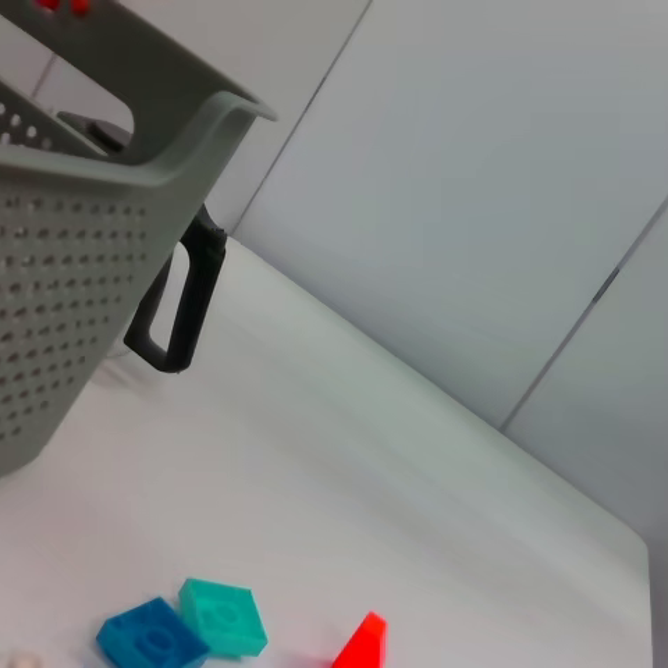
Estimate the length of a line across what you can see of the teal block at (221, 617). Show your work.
Real span ≈ 3.2 cm
Endpoints: (183, 617), (259, 617)
Span in the image = 259 − 183 = 76 px
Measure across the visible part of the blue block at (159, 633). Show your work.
Real span ≈ 3.6 cm
Endpoints: (99, 633), (194, 633)
Span in the image = 194 − 99 = 95 px
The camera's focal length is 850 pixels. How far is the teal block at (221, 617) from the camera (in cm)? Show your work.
Distance from the camera = focal length × real span / span in the image = 850 × 3.2 / 76 = 35.8 cm
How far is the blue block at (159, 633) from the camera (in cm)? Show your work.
Distance from the camera = focal length × real span / span in the image = 850 × 3.6 / 95 = 32.2 cm
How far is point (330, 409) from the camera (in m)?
0.675
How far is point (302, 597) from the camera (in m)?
0.423
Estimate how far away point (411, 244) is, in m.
0.946
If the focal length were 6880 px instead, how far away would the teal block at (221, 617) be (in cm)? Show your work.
Distance from the camera = focal length × real span / span in the image = 6880 × 3.2 / 76 = 289.7 cm
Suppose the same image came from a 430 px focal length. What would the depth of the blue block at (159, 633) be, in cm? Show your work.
Distance from the camera = focal length × real span / span in the image = 430 × 3.6 / 95 = 16.3 cm
